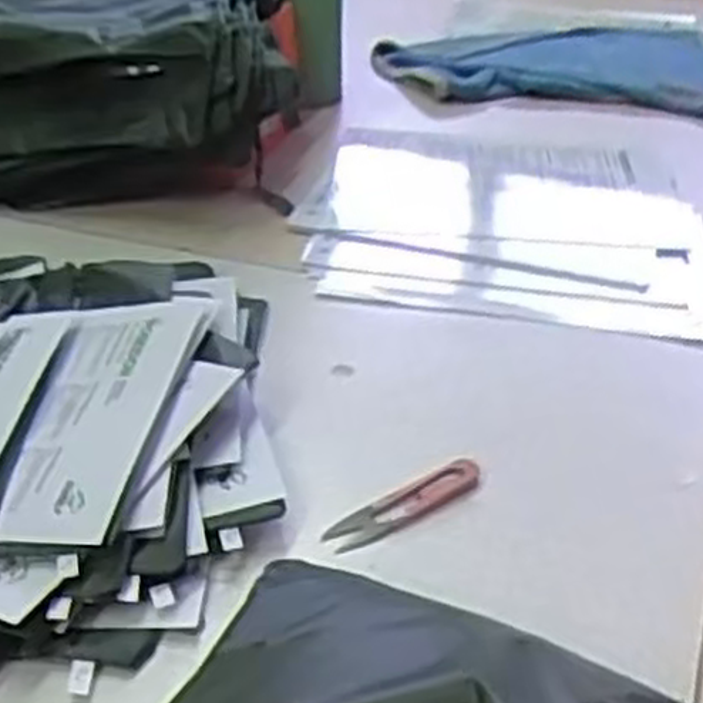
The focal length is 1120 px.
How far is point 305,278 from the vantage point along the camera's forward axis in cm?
85.3

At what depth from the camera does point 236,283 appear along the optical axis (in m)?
0.814

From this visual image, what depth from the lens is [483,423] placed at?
0.715 metres

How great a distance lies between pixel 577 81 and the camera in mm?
1298

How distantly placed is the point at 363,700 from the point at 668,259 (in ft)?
1.965

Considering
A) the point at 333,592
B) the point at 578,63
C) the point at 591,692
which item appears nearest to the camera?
the point at 591,692

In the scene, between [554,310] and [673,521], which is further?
[554,310]

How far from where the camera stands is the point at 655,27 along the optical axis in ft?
4.819

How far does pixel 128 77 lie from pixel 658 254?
0.449 metres

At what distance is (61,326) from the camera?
70.0 cm

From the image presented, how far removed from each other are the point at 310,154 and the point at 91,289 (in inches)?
14.66

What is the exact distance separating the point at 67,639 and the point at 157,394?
16.4 cm

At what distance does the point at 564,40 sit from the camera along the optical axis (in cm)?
137.5

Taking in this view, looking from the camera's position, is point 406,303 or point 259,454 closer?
point 259,454

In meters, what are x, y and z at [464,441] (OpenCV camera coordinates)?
(0.070, 0.056, 0.696)

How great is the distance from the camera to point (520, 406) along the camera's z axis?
2.421ft

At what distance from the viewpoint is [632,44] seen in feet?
4.582

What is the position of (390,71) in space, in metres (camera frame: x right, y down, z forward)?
(0.042, -0.303, 1.247)

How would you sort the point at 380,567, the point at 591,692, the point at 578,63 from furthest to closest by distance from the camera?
the point at 578,63 → the point at 380,567 → the point at 591,692

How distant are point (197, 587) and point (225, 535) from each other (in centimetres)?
3.5

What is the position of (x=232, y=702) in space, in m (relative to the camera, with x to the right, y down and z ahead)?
(-0.047, 0.138, 0.433)

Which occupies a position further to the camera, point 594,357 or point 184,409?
point 594,357

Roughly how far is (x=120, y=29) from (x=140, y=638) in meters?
0.563
